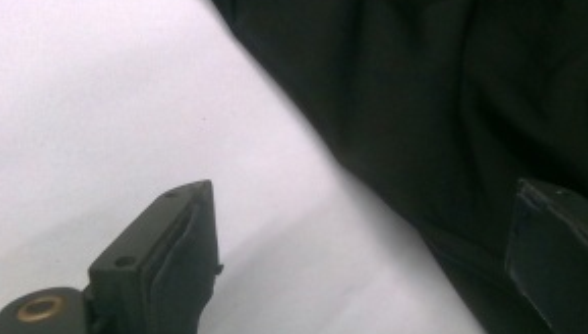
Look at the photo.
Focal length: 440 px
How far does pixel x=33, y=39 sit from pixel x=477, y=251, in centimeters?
about 16.6 cm
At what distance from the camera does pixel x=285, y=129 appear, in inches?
about 6.1 in
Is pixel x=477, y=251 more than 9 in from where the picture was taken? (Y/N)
N
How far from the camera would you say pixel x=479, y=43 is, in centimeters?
about 19.1 cm
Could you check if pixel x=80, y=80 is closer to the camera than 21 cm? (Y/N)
Y
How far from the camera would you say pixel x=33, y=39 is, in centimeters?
about 15.7 cm
